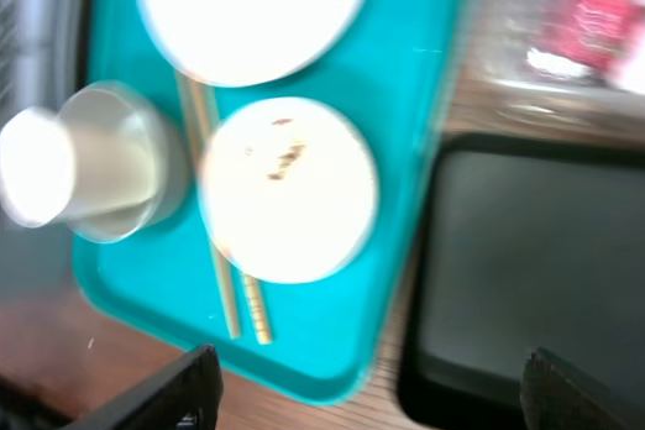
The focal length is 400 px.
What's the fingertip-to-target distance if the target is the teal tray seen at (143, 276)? Approximately 343mm
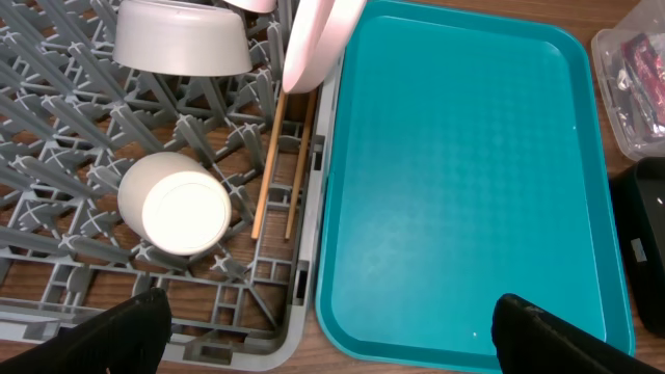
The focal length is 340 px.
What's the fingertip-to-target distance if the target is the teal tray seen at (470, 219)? Approximately 294mm
